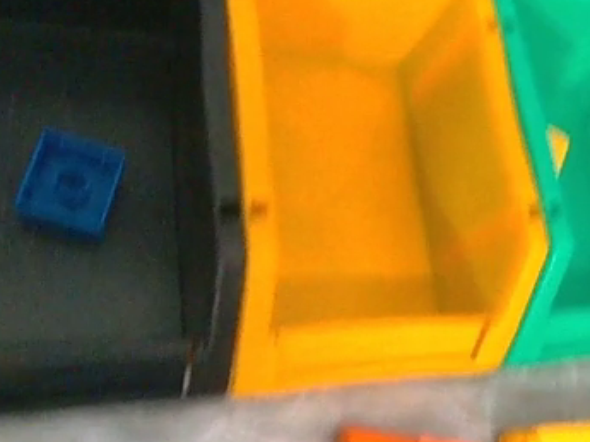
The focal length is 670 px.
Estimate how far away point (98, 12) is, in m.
0.29
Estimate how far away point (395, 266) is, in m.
0.33
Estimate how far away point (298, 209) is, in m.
0.31
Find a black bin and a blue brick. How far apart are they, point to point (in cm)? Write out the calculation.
Black bin: pixel (41, 376), depth ≈ 21.9 cm
Blue brick: pixel (70, 184), depth ≈ 26.0 cm
Gap in the image plane ≈ 6.7 cm
Depth gap = 26.0 - 21.9 = 4.1 cm
Distance = √(gap in the image plane² + depth gap²) = √(6.7² + 4.1²) = 7.9 cm
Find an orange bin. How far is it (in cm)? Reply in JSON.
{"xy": [382, 340], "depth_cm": 26.8}
